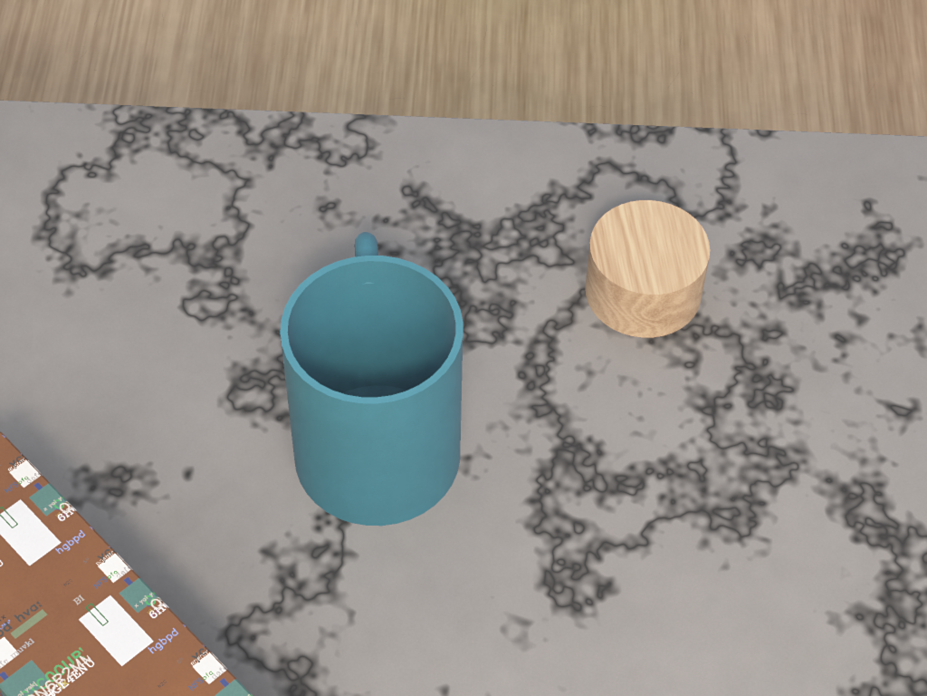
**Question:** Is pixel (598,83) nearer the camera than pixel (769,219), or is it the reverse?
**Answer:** Closer: pixel (769,219)

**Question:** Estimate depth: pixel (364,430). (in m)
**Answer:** It's about 0.768 m away.

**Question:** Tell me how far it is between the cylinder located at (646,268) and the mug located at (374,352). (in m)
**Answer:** It comes to 0.132 m.

